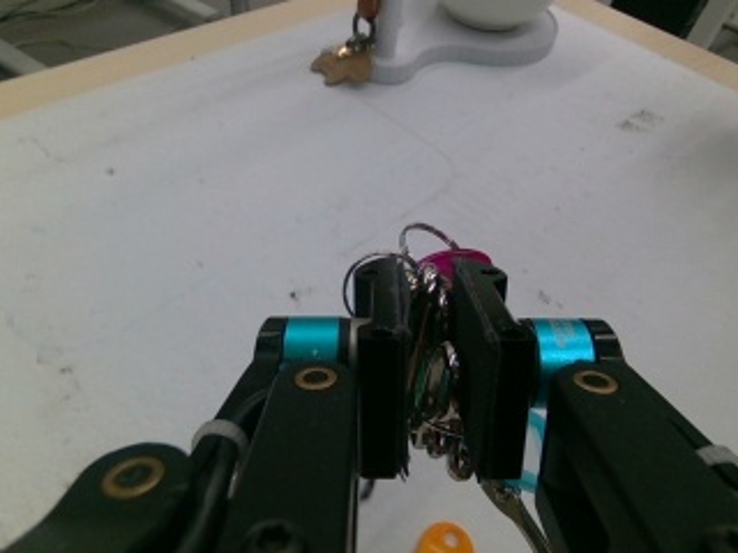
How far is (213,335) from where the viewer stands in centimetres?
25.4

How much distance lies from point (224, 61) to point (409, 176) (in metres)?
0.20

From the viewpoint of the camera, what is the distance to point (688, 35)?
5.840 feet

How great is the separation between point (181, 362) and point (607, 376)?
0.21 m

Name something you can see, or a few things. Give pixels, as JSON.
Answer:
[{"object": "magenta tag", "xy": [439, 263]}]

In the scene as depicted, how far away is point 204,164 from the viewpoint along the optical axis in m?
0.34

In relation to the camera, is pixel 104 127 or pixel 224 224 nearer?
pixel 224 224

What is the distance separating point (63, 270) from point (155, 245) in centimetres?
4.8

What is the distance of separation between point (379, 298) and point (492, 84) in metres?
0.41

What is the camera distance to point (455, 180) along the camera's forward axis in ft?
1.16

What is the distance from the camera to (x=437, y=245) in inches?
12.17

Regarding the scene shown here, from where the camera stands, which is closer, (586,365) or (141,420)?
(586,365)

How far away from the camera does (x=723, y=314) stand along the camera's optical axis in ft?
0.99

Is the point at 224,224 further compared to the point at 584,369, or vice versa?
the point at 224,224

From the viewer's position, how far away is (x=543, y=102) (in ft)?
1.44

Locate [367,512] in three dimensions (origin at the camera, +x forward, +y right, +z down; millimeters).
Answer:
(209, 0, 99)

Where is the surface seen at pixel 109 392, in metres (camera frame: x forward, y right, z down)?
(0.230, -0.119, 0.053)

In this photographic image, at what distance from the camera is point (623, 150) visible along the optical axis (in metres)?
0.40
